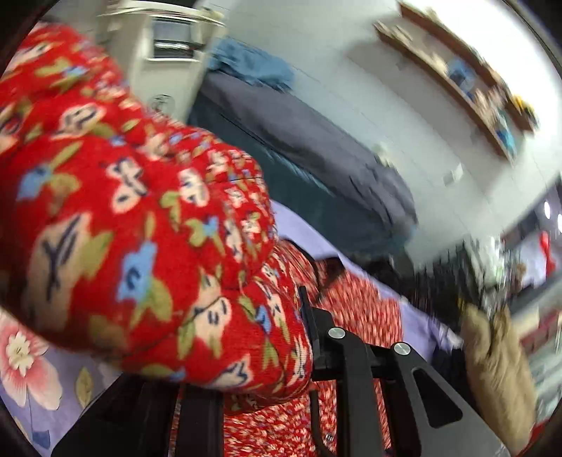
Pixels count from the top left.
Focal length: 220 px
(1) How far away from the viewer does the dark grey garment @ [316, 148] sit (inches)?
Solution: 34.6 inches.
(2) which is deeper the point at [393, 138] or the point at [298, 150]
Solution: The point at [393, 138].
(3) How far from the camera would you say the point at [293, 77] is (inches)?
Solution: 46.7 inches.
